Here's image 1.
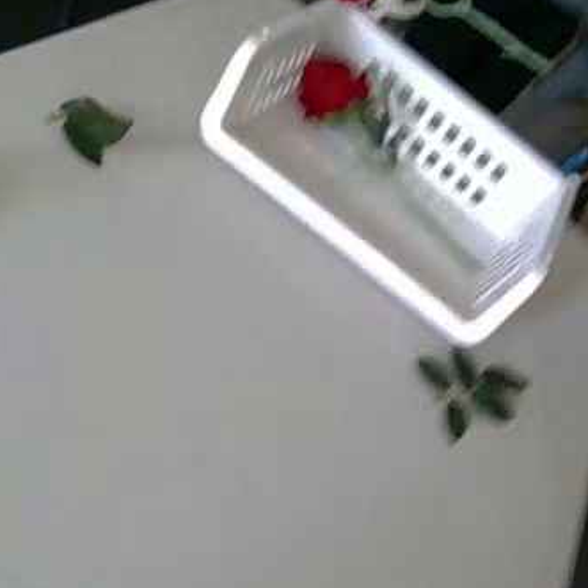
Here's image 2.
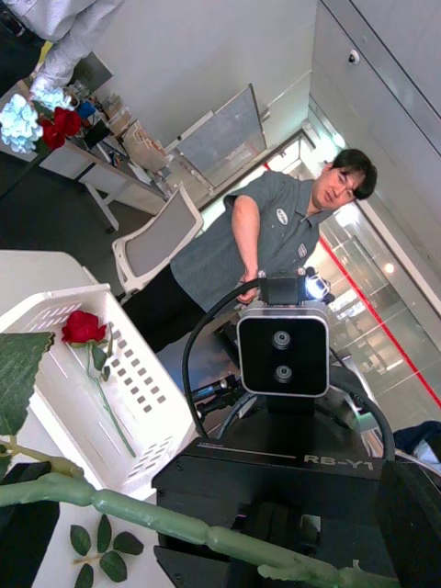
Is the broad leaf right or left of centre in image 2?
left
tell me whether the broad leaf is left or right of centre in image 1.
left
